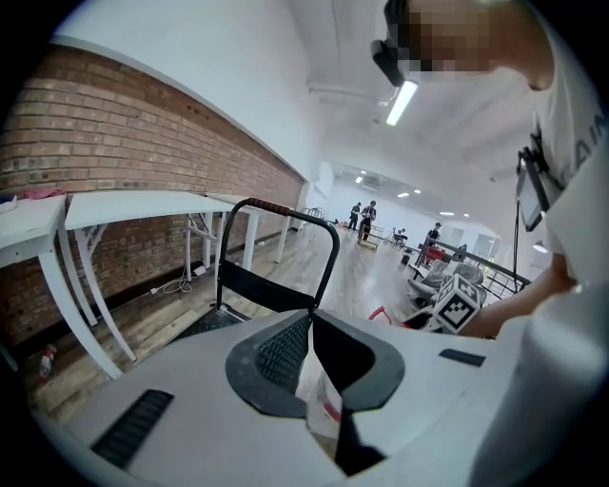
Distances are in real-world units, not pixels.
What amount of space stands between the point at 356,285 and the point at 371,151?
127.78 inches

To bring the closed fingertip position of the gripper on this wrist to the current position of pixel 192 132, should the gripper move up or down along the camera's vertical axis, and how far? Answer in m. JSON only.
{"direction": "up", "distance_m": 0.859}

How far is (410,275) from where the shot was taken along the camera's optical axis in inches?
115.52

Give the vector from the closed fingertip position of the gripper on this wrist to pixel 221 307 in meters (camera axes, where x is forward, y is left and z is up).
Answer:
(0.586, 0.487, -0.314)

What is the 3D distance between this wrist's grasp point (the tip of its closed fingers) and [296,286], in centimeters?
145.9

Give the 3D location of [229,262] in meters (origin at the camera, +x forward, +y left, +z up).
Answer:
(0.617, 0.357, -0.092)

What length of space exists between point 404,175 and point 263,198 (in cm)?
338.2

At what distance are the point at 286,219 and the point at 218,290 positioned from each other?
122.4cm

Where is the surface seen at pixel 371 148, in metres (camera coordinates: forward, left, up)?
(3.055, -1.616, 2.343)

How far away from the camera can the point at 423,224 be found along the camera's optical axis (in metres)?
4.149

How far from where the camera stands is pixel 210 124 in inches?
32.64

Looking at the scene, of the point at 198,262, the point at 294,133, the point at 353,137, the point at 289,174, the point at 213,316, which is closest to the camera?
the point at 213,316

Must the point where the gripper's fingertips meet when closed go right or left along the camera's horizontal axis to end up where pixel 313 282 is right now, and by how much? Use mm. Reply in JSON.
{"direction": "right", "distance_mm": 72}

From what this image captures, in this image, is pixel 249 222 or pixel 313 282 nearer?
pixel 249 222

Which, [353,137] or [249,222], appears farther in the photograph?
[353,137]

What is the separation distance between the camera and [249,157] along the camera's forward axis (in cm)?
145.2

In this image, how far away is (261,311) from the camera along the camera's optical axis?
3.394ft

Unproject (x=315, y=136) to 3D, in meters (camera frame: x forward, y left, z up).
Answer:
(2.735, -0.186, 2.322)

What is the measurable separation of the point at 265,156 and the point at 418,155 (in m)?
3.688

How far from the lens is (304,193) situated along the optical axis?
364.6 cm

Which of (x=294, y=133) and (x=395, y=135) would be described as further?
(x=395, y=135)

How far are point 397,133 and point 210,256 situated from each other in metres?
4.643

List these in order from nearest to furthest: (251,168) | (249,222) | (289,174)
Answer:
(249,222) → (251,168) → (289,174)

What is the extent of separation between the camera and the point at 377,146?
3.008m

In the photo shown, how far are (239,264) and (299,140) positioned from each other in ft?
7.154

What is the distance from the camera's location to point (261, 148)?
157.0 centimetres

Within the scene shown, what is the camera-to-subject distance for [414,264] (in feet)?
11.759
